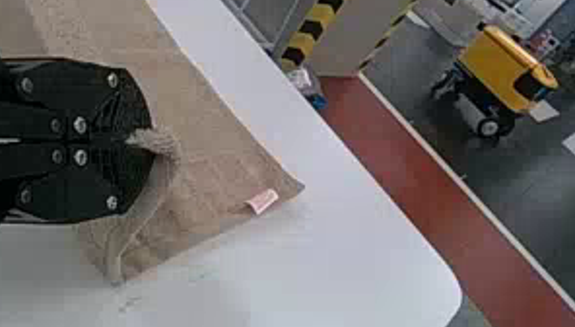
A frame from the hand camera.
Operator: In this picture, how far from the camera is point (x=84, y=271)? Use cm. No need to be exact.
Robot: 26 centimetres
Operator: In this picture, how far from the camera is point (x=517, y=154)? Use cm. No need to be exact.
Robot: 403 centimetres
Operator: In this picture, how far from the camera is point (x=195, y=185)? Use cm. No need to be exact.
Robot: 34 centimetres
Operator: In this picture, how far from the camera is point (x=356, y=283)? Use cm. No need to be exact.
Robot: 37 centimetres
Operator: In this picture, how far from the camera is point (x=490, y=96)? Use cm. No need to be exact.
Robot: 365 centimetres
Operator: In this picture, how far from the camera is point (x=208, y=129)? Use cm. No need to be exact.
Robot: 39 centimetres
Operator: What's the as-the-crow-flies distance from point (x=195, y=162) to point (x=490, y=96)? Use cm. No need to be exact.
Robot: 384 centimetres
